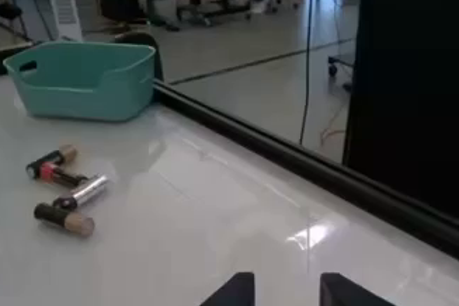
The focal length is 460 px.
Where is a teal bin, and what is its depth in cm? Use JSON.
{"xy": [65, 65], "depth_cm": 56.7}
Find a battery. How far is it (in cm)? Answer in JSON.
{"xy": [72, 200], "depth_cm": 35.4}
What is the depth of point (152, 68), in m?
0.524
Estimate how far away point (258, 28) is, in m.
4.476
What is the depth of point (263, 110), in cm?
276.0
